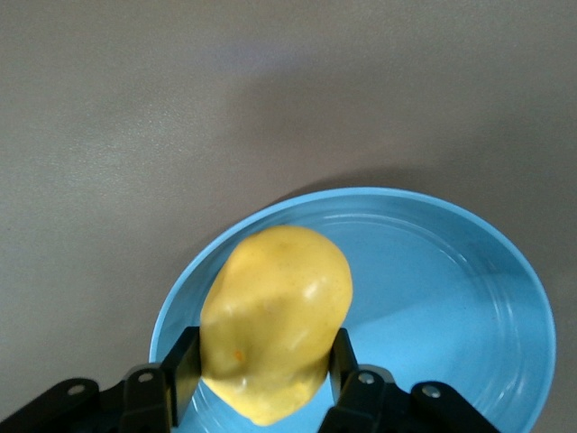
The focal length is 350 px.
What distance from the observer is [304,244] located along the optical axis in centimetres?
14.4

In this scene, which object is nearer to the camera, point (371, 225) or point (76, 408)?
point (76, 408)

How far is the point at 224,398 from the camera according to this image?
0.148 meters

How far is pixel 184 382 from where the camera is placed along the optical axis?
0.130m

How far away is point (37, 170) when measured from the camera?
0.553 ft

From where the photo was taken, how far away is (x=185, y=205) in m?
0.173

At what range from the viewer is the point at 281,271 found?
0.448ft

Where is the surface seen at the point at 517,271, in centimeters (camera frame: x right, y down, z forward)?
(10.6, 2.5, 16.3)

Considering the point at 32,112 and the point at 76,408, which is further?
the point at 32,112

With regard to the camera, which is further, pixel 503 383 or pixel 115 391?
pixel 503 383

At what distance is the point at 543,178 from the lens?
0.560 ft

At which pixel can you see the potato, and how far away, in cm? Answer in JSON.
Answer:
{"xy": [275, 321], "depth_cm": 13.4}

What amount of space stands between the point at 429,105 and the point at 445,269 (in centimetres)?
8.1

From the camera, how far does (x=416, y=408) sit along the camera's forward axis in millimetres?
102

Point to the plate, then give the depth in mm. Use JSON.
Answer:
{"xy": [450, 280], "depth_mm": 177}

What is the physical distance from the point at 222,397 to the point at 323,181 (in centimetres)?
10.7

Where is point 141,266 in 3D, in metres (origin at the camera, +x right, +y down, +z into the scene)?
(-0.078, 0.025, 0.182)

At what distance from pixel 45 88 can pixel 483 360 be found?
0.845 feet

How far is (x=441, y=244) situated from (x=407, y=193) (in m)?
0.038
